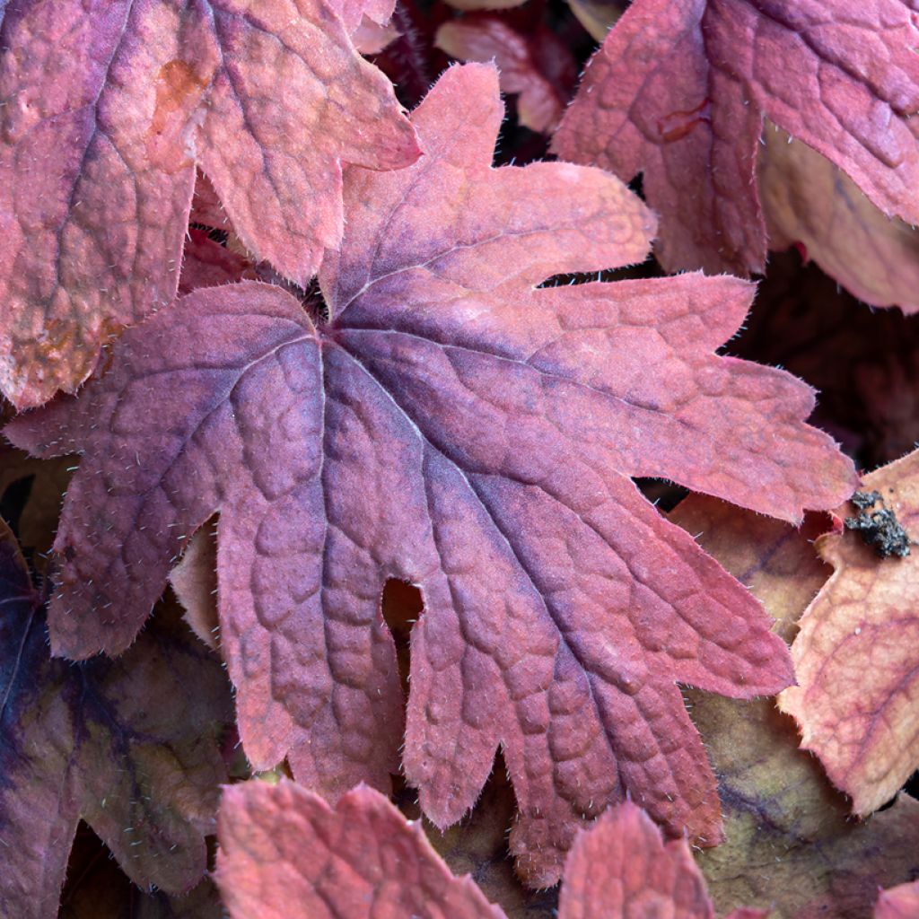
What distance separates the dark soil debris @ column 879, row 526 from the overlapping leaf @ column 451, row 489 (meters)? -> Approximately 0.049 m.
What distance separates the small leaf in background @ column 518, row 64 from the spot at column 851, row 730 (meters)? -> Approximately 0.090 m.
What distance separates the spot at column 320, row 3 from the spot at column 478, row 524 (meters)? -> Approximately 0.055 m.
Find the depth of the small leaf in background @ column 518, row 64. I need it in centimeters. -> Approximately 17.7 cm.
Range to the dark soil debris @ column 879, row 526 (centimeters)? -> Approximately 15.6 cm.
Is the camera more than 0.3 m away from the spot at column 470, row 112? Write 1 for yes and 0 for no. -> 0
